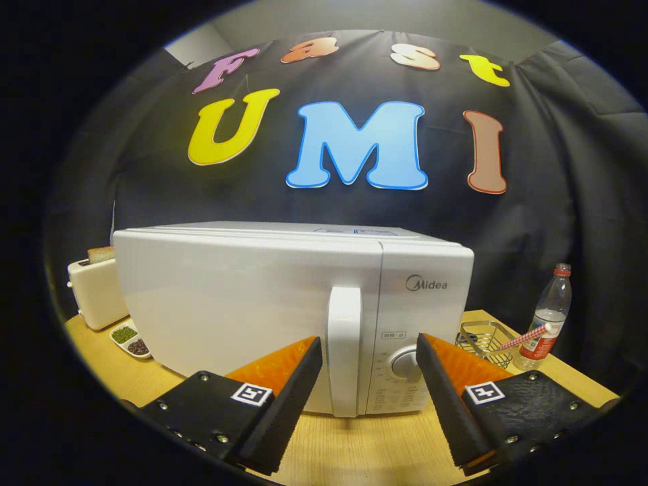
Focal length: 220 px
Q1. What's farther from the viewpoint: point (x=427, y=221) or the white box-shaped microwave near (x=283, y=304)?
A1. point (x=427, y=221)

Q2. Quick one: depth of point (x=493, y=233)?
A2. 465 millimeters

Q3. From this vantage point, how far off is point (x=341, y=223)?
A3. 506 millimeters

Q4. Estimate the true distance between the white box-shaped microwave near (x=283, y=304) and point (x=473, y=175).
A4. 565 millimeters

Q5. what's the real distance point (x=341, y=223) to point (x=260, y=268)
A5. 372 millimeters

